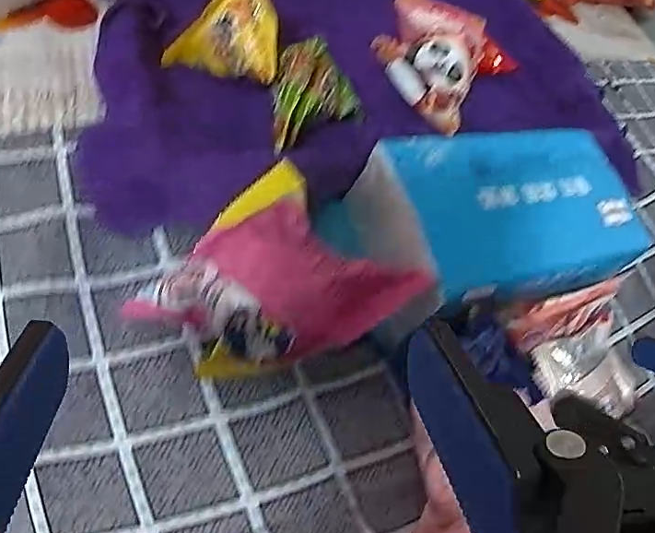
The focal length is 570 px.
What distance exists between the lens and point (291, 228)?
0.756ft

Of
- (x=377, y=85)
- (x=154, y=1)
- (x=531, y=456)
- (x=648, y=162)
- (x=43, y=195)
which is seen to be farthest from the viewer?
(x=648, y=162)

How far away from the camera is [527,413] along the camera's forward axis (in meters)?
0.090

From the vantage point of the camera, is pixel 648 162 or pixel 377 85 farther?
pixel 648 162

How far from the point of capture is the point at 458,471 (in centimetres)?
9.2

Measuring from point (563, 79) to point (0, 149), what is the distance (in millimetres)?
391

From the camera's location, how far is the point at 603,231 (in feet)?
0.917

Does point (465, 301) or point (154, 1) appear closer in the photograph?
point (465, 301)

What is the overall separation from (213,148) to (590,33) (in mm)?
466

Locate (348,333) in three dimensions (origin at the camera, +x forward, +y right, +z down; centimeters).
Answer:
(22.3, 0.9, 2.6)

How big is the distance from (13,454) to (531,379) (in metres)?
0.226

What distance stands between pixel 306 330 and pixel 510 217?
0.117m

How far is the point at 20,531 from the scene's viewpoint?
18.6 centimetres

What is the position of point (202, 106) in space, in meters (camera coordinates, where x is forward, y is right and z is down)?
(0.315, -0.072, -0.093)

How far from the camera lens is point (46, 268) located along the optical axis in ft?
0.797

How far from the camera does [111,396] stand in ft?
0.747

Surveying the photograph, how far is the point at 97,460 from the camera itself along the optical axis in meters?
0.212

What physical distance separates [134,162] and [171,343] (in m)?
0.085

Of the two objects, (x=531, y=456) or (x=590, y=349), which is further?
(x=590, y=349)

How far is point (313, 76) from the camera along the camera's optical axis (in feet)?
0.903

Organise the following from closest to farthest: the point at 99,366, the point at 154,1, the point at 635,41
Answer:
the point at 99,366
the point at 154,1
the point at 635,41

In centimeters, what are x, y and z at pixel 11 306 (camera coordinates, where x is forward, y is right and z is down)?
(22.8, -14.1, 2.2)

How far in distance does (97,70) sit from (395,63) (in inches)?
7.20
